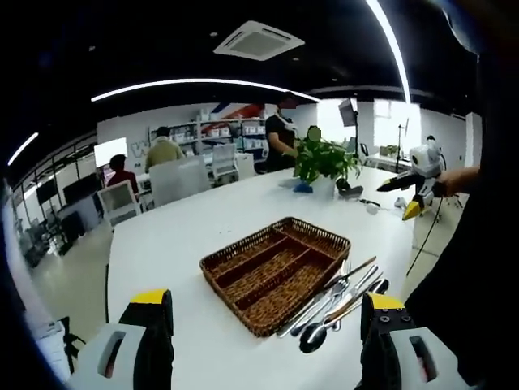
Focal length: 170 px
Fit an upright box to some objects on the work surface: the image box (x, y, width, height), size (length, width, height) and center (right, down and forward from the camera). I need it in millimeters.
- brown wicker tray: [200, 217, 150, 119]; [373, 278, 49]; [54, 171, 425] mm

